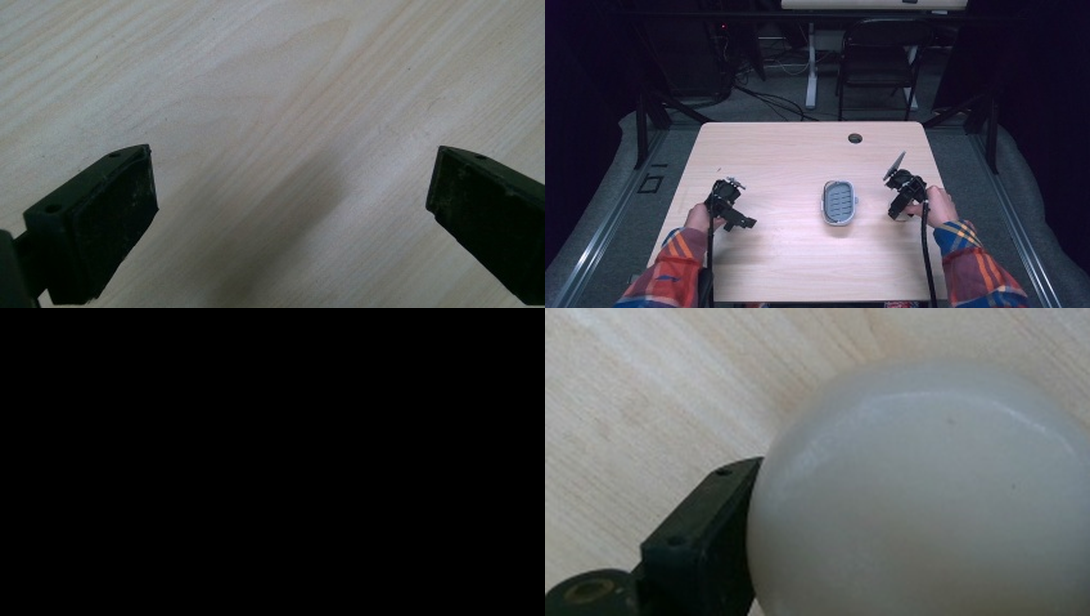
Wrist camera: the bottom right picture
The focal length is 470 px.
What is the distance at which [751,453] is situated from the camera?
0.450 feet

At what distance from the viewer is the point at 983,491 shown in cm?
6.9

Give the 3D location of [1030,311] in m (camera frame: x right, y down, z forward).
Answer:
(0.058, -0.041, 0.120)

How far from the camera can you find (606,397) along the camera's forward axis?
138 mm

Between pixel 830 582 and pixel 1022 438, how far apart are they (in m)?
0.038

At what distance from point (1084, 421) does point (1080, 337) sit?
2.4 centimetres

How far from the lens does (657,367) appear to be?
13.4 cm

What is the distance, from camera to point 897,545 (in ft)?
0.240

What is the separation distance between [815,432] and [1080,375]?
0.091 m

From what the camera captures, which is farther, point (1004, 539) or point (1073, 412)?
point (1073, 412)

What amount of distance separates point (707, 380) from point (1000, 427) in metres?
0.088

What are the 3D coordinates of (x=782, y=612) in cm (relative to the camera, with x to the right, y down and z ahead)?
(-0.6, 2.6, 8.3)

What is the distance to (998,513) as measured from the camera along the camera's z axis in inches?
2.74

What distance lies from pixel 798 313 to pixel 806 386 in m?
0.020

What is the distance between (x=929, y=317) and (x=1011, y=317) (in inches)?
0.88

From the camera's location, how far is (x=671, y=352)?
0.435ft

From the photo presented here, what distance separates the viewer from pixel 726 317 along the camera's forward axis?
12.9 centimetres

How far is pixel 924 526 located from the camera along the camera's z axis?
7.2 cm

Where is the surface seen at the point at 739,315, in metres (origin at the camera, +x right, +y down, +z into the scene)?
(-0.020, -0.039, 0.128)

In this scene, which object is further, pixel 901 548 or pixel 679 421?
pixel 679 421

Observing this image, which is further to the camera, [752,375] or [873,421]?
[752,375]
